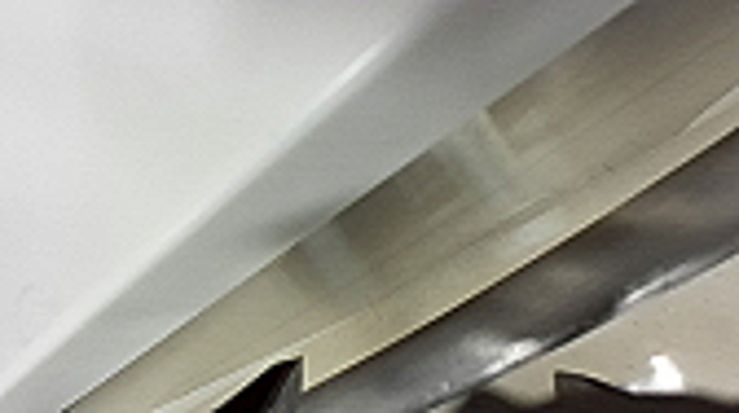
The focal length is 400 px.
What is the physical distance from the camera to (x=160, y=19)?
0.276ft

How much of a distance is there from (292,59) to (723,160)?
13.7 cm

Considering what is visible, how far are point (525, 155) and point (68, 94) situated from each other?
0.132 m

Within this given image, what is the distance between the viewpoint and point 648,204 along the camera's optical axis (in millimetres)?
140

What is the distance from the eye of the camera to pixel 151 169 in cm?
9.4

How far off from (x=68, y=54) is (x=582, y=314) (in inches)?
6.77

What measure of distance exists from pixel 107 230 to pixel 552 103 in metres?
0.128

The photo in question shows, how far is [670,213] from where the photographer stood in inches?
5.29

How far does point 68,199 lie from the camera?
0.108 metres

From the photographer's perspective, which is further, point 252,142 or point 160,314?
point 160,314

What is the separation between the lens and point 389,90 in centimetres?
7.4

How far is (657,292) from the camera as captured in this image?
0.132 m

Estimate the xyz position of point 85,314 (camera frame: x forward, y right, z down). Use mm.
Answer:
(110, -78, 30)

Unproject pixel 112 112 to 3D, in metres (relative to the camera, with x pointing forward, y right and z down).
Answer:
(0.095, -0.061, -0.023)

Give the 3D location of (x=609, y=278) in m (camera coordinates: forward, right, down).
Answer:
(0.137, 0.083, 0.025)

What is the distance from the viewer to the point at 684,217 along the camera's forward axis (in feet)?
0.430

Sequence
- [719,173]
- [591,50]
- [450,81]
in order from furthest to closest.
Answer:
[719,173] > [591,50] > [450,81]

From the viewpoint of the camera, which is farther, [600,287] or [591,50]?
[600,287]

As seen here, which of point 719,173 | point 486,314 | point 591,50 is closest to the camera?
point 591,50

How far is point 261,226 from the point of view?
9.9 cm

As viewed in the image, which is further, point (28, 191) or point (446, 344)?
point (446, 344)

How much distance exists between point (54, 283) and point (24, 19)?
0.071m

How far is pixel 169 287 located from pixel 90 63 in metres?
0.058
